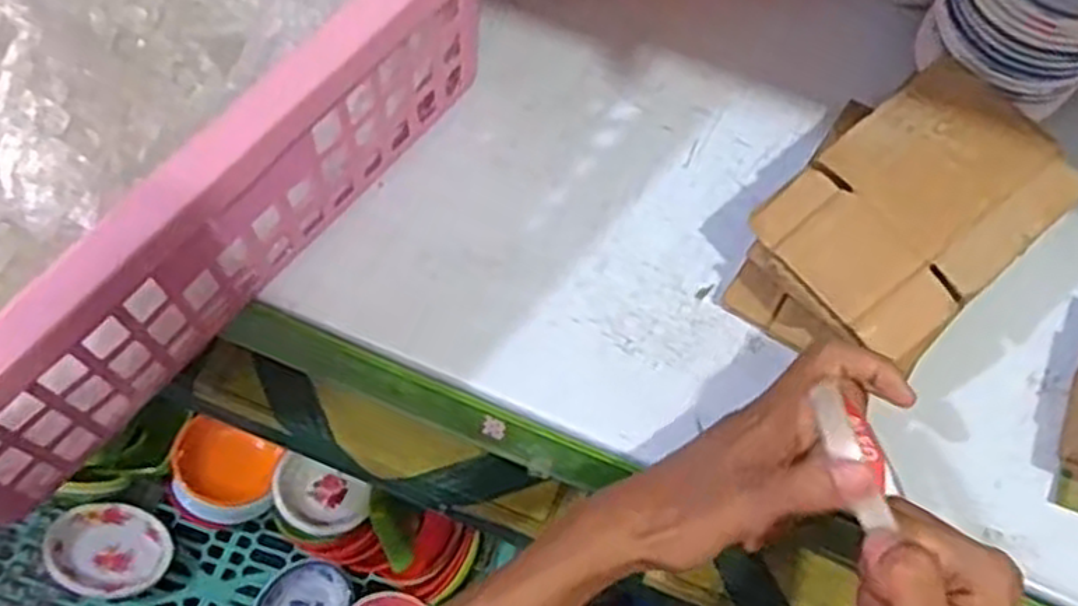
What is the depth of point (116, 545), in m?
0.765
